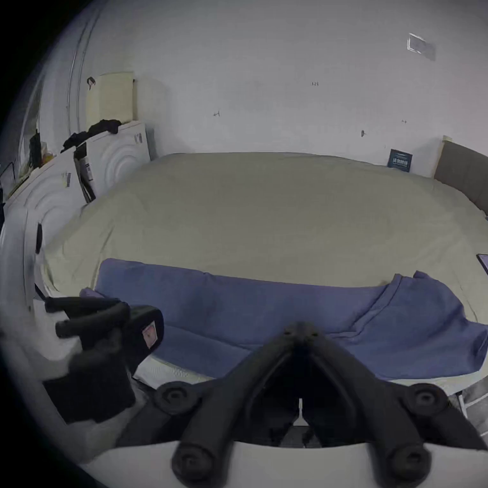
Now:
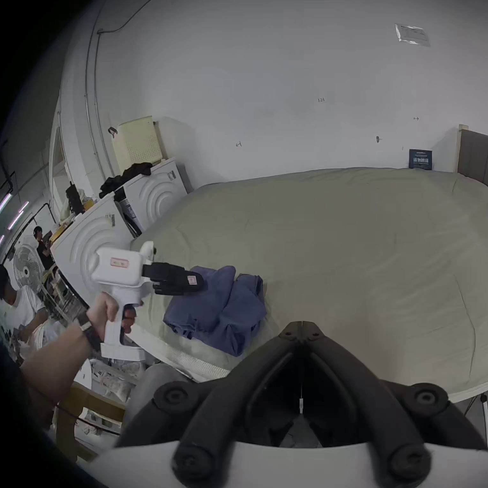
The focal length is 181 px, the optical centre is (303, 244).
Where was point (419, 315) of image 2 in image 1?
hidden
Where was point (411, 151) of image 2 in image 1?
[392, 151]
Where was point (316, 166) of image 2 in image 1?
[294, 149]
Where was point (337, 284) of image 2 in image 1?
[337, 265]
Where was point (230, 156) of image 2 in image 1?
[204, 126]
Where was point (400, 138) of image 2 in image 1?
[384, 137]
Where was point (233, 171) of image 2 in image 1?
[205, 142]
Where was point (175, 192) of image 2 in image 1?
[138, 157]
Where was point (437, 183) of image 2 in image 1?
[418, 184]
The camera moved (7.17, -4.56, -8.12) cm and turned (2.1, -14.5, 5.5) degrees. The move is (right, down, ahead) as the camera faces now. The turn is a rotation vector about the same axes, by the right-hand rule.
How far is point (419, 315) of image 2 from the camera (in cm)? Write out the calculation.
In image 1: hidden, so can't triangulate
Depth ≈ 28.4 cm
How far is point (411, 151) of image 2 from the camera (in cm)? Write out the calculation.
In image 1: (392, 151)
Lens distortion: too large to triangulate
Depth ≈ 96.7 cm
